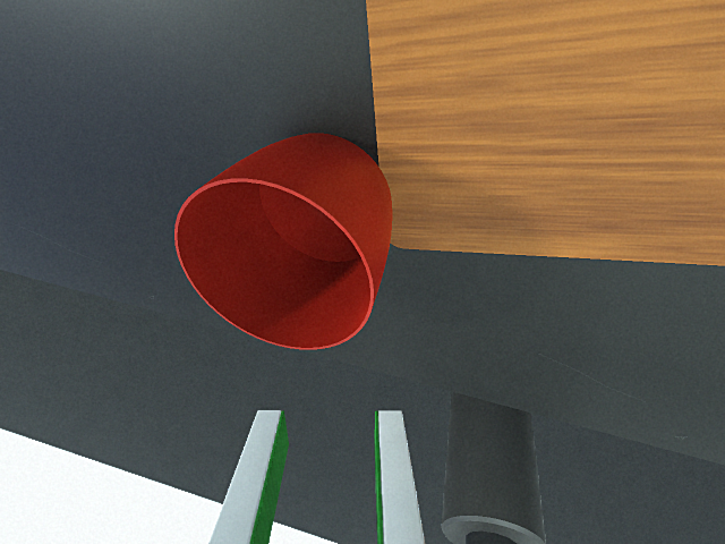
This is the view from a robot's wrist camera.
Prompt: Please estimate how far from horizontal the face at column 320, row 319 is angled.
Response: 89°

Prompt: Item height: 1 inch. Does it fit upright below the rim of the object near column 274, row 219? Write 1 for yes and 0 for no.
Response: 1

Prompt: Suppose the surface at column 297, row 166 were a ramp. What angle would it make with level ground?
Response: 89°

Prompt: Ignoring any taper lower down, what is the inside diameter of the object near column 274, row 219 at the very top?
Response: 3 inches

